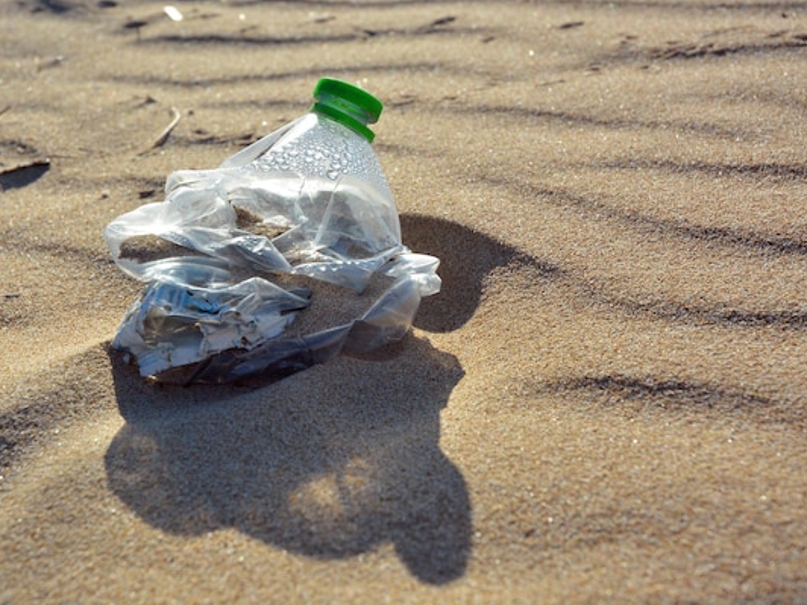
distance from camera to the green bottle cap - 614 mm
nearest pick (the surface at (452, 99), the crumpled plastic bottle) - the crumpled plastic bottle
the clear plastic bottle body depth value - 653 mm
